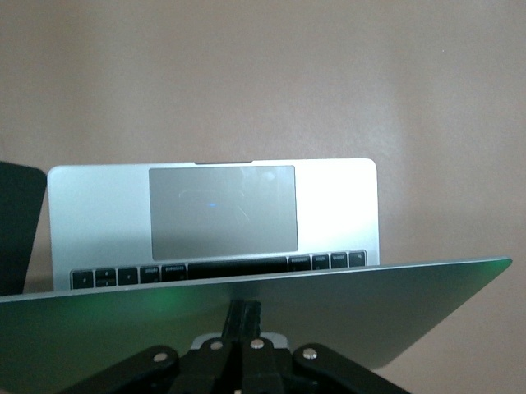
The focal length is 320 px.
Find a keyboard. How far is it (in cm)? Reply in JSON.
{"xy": [107, 277], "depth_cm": 28.0}
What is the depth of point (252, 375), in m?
0.092
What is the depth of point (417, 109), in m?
0.335
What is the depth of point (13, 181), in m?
0.275
